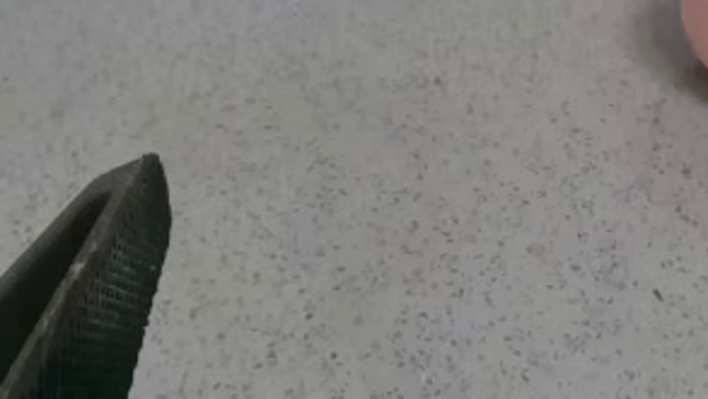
* **dist the spot at pixel x=527, y=344 to the spot at pixel x=298, y=359 (centimetres):** 9.4
* **the spot at pixel x=211, y=305 z-depth (centimetres):** 33.4
* **range to the spot at pixel x=298, y=359 (centimetres):** 31.3
* **camera range to the spot at pixel x=527, y=344 (centimetres):** 31.8
* **closer: the spot at pixel x=658, y=257 or the spot at pixel x=51, y=371:** spot at pixel x=51, y=371
